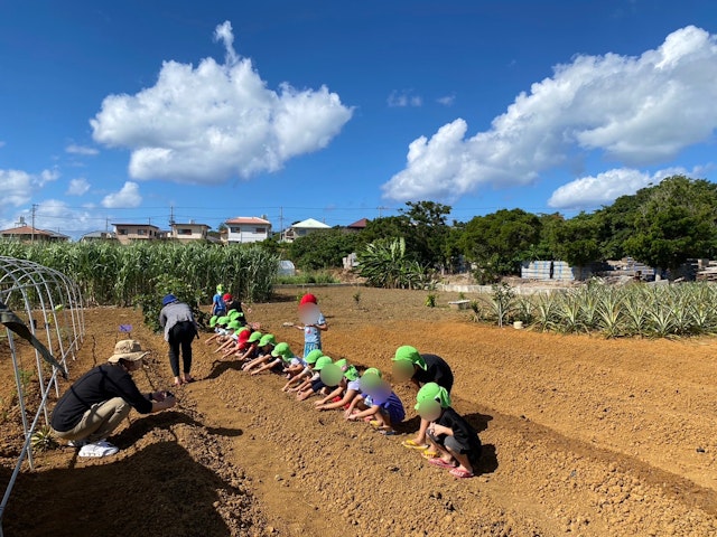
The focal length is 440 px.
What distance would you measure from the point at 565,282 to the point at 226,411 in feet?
74.4

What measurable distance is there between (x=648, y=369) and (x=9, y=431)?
340 inches

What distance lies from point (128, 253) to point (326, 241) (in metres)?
22.8

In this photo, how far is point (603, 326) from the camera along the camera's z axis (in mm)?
9680

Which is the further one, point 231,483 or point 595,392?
point 595,392

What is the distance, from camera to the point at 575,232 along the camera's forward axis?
24.0m

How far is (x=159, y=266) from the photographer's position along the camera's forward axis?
47.5 ft

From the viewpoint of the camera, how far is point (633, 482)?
3.62 m

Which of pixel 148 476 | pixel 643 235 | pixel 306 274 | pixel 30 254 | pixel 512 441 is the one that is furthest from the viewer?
pixel 306 274

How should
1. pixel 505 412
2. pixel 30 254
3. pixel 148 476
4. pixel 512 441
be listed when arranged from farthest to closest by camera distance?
1. pixel 30 254
2. pixel 505 412
3. pixel 512 441
4. pixel 148 476

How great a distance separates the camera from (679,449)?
4418 mm

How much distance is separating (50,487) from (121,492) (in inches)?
27.0

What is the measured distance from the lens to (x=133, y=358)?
4.40 metres

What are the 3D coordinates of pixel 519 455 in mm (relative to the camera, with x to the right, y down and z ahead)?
(1535, 1791, 4215)

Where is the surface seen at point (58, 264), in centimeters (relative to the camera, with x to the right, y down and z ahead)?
(-917, -12, 1352)

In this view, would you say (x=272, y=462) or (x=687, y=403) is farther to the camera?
(x=687, y=403)

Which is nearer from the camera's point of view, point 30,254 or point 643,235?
point 30,254

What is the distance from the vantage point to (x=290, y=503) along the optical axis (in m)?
3.49

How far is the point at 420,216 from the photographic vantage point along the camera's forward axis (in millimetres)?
30703

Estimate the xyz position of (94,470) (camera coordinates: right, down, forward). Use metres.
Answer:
(-2.35, 1.80, 3.93)

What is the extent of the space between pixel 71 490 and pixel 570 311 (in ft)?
32.1

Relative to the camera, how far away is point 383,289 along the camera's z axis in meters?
24.3

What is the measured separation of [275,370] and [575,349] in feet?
18.4
